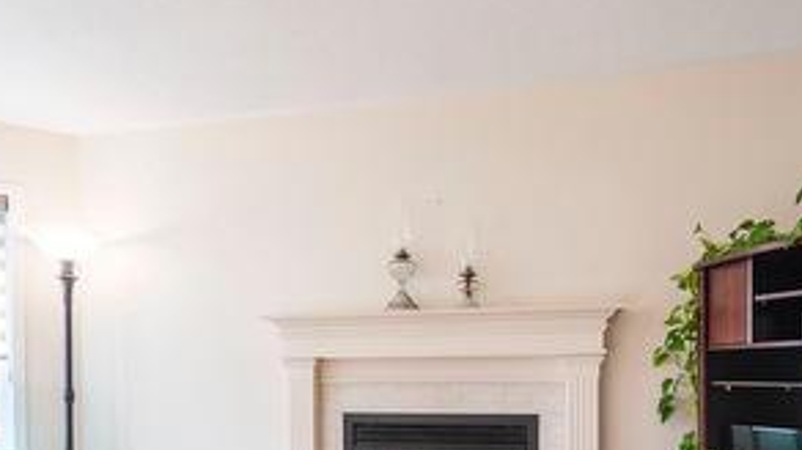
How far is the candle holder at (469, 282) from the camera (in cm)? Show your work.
Opposite edges: (467, 264), (470, 306)
Physical span ~ 20.2 cm
Apparent span = sqrt((470 - 467)**2 + (306 - 264)**2) = 42 px
Focal length ~ 670 px
Depth = focal length * physical span / apparent span = 670 * 20.2 / 42 = 322.2 cm
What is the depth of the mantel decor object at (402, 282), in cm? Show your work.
Opposite edges: (403, 246), (403, 310)
Physical span ~ 30.4 cm
Apparent span = 310 - 246 = 64 px
Depth = focal length * physical span / apparent span = 670 * 30.4 / 64 = 318.2 cm
